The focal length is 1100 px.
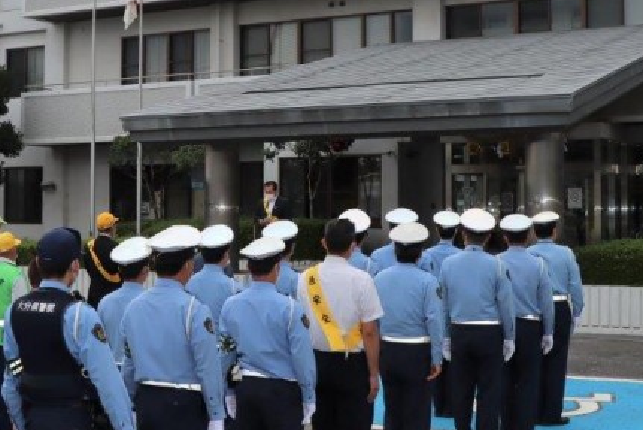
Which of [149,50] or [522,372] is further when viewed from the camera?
[149,50]

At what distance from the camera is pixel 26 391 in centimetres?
538

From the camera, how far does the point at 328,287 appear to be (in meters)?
7.45

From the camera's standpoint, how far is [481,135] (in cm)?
1871

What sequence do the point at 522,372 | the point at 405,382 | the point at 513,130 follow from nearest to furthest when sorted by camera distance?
the point at 405,382
the point at 522,372
the point at 513,130

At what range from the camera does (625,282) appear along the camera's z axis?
17.4m

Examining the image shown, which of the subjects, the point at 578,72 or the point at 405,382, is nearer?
the point at 405,382

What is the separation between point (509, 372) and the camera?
1006 cm

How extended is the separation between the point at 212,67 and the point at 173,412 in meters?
23.7

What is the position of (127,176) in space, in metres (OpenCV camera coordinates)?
(-5.48, -1.08, 30.84)

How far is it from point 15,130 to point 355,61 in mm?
10932

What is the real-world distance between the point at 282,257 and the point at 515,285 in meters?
3.59

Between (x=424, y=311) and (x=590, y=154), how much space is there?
16.0 m

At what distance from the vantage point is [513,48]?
23.0m

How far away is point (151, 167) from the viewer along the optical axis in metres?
29.5

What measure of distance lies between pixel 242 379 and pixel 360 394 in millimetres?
998

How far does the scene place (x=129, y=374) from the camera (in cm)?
617

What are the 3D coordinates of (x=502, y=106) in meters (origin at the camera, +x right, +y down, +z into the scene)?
(2.79, -1.68, 17.04)

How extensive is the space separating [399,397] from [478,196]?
17.0m

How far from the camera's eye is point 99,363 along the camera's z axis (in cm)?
528

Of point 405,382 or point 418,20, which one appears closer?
point 405,382

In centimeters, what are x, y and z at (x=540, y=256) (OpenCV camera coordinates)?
(207, 38, 1048)

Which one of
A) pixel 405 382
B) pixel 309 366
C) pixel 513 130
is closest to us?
pixel 309 366
